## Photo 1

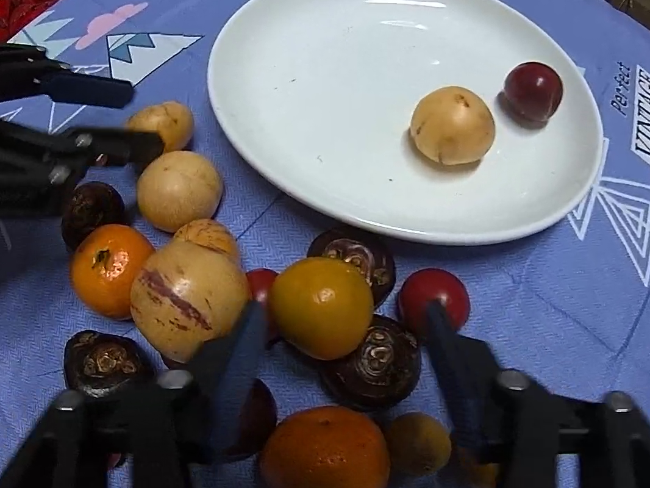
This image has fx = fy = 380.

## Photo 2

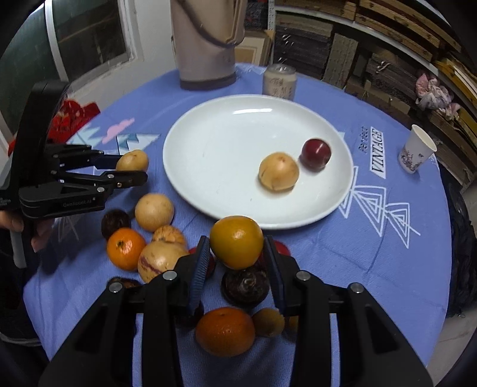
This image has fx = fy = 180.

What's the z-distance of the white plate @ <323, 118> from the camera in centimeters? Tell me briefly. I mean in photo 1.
The depth is 21.8 centimetres.

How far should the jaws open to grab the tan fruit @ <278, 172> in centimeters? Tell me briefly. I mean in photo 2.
Maybe 4.6 centimetres.

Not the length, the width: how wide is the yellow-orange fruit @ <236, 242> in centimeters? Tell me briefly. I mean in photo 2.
Something like 3.5 centimetres.

